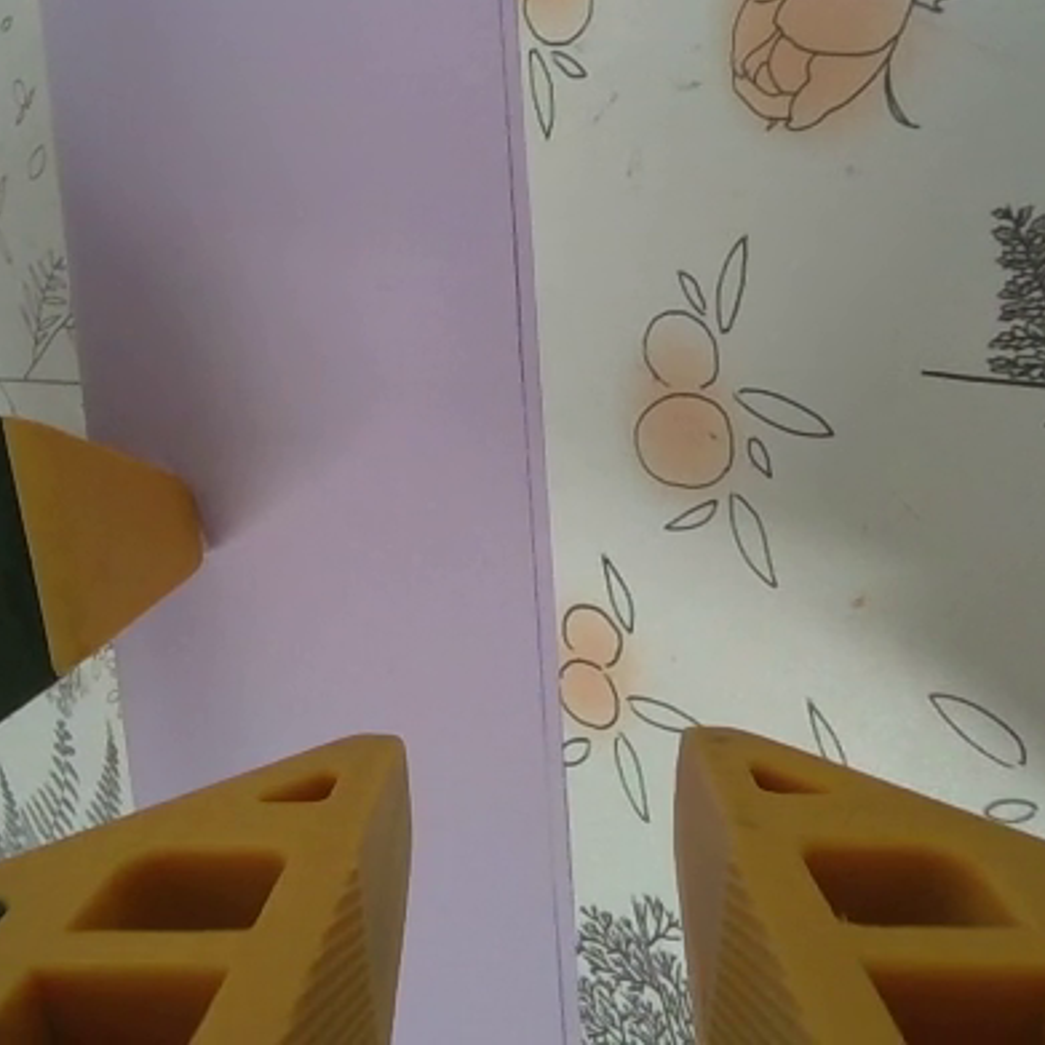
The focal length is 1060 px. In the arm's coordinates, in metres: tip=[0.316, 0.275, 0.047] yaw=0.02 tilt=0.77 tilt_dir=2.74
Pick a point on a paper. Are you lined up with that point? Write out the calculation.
Paper: pixel (287, 102)
Spot straight below the gripper: (734, 669)
Offset right in the picture ≈ -0.073 m
Offset up in the picture ≈ 0.066 m
Picture right, in the arm's axes = (cos(yaw), sin(yaw)) = (cos(0.02), sin(0.02)) = (1.000, 0.020)
Picture up, in the arm's axes = (-sin(yaw), cos(yaw)) = (-0.020, 1.000)
Move = offset right × picture right + offset up × picture up = -0.073 × (1.000, 0.020) + 0.066 × (-0.020, 1.000) = (-0.074, 0.065) m
Target = tip + move = (0.316, 0.275) + (-0.074, 0.065) = (0.242, 0.340) m
Length of the move = √((-0.074)² + 0.065²) = 0.098 m
Lined up (within 0.02 m)? 0.098 ≥ 0.02, so no
